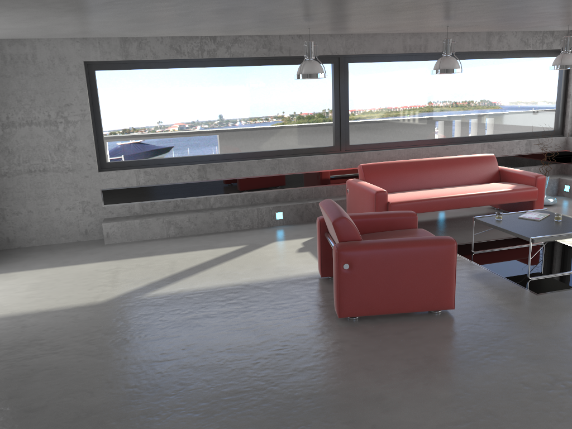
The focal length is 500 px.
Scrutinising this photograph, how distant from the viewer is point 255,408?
3.11 meters

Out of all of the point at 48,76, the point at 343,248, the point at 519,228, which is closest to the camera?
the point at 343,248

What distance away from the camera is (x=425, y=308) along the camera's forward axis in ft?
13.9

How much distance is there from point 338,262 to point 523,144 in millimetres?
6063

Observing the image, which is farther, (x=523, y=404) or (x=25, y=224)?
(x=25, y=224)

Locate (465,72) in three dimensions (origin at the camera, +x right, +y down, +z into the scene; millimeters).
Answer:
(2964, -2345, 8202)

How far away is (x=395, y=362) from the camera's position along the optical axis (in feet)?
11.7

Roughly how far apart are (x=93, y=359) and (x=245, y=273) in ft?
6.65

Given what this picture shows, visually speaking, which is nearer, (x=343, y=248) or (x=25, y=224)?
(x=343, y=248)

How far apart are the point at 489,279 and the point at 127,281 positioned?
3809 mm

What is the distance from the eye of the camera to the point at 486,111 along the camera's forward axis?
27.8 ft

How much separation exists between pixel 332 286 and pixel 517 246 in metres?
2.54

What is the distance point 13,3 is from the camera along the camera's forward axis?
361cm

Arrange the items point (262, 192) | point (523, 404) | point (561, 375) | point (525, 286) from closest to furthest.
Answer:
1. point (523, 404)
2. point (561, 375)
3. point (525, 286)
4. point (262, 192)

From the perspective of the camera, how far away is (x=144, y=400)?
3.24 meters

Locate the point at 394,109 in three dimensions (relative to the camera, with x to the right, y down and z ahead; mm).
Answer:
(1760, -1706, 8025)

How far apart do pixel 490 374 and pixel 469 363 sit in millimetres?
168

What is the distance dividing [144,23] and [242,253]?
2849 millimetres

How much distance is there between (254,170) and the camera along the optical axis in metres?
7.51

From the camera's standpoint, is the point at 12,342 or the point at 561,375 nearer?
the point at 561,375

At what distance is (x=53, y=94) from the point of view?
6591mm

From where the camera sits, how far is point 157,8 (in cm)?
405

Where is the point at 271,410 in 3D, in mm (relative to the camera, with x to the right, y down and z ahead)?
(-92, 1221, 3080)
